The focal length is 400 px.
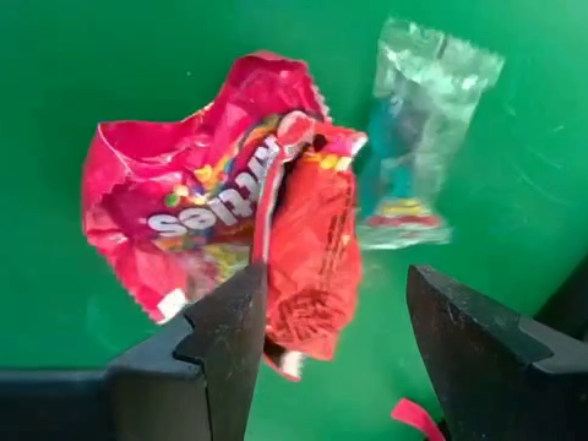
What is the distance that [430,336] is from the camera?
9.1cm

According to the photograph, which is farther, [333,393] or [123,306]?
[333,393]

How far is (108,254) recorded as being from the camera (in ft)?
0.389

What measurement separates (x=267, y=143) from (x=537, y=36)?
108 millimetres

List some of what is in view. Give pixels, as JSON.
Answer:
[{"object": "clear greenish pack", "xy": [417, 141]}]

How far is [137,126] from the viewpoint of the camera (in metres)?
0.108

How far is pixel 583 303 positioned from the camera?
19.4 cm

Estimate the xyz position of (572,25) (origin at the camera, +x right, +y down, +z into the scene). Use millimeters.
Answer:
(102, -71, 140)

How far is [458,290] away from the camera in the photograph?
85 millimetres

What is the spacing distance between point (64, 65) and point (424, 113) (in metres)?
0.110

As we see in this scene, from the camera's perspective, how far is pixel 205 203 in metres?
0.112

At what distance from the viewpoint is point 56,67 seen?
106 millimetres

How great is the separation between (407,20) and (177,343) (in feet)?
0.379

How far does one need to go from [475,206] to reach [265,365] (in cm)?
11.1

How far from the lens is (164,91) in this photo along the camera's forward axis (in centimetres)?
11.5

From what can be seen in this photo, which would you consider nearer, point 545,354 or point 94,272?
point 545,354

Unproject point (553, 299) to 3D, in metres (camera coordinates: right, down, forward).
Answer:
(0.135, 0.041, 0.202)
